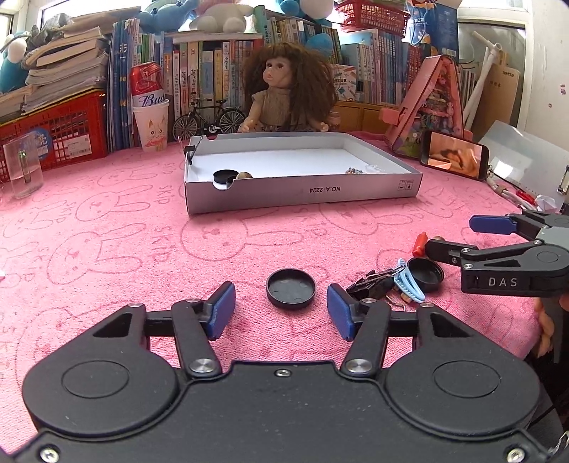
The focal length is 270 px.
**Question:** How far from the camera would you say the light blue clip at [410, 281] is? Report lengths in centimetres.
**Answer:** Maybe 18.0 centimetres.

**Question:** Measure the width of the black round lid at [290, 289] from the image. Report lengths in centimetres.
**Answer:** roughly 3.4 centimetres

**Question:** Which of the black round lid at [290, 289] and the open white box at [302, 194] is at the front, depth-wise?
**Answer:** The black round lid is in front.

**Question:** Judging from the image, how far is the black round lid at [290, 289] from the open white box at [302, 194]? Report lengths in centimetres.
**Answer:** It's about 13.3 centimetres.

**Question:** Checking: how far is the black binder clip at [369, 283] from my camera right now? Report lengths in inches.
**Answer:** The black binder clip at [369, 283] sits about 6.8 inches away.

